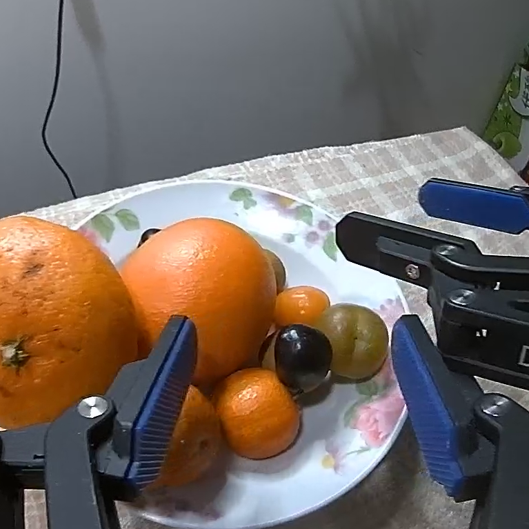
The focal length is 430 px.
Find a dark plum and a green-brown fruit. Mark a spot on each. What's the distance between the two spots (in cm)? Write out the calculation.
Dark plum: pixel (301, 354), depth ≈ 15.0 cm
Green-brown fruit: pixel (355, 339), depth ≈ 16.6 cm
Gap across the image ≈ 2.2 cm
Depth gap = 16.6 - 15.0 = 1.6 cm
Total distance = √(gap across the image² + depth gap²) = √(2.2² + 1.6²) = 2.7 cm
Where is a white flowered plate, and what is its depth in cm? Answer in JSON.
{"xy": [358, 474], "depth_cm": 13.4}
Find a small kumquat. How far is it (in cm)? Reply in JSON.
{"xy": [301, 306], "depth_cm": 18.6}
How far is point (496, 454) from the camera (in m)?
0.06
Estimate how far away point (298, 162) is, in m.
0.32
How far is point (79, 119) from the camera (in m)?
0.39
